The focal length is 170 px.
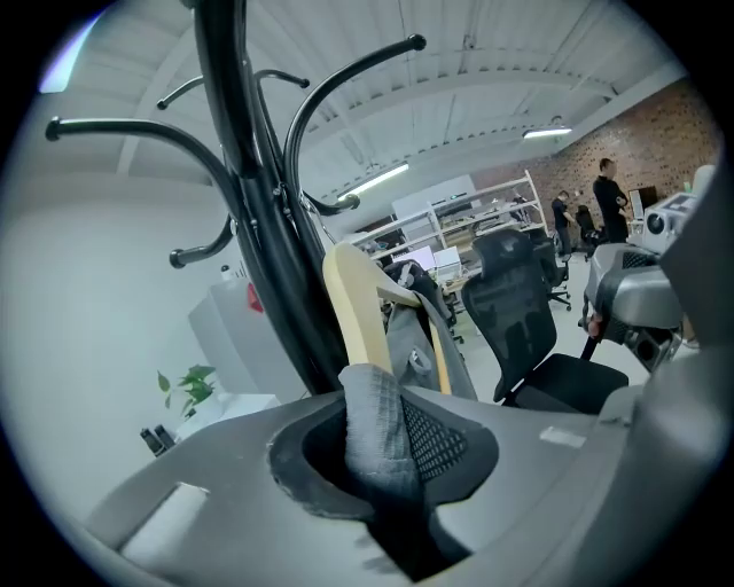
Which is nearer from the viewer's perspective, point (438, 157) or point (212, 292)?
point (212, 292)

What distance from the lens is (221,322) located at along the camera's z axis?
0.71m

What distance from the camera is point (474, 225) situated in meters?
2.47

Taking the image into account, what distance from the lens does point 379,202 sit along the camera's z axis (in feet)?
10.66

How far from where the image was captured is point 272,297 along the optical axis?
0.359ft

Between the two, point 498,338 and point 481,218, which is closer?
point 498,338

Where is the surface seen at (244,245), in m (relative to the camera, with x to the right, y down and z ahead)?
(-0.090, -0.036, 0.106)

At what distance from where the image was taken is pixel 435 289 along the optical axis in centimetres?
159.7

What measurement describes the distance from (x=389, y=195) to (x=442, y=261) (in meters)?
1.84

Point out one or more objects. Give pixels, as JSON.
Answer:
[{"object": "garment", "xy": [374, 436]}]

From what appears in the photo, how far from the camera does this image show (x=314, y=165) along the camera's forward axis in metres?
1.96

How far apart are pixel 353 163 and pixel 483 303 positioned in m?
2.70

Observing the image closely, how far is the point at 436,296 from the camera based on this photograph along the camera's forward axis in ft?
5.24

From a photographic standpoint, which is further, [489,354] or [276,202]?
[489,354]

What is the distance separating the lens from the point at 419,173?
9.411ft

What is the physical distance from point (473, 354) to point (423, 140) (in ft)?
10.15

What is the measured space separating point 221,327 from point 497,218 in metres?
3.79

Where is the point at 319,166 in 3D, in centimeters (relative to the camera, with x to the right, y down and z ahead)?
(-70.2, -179.9, 203.2)
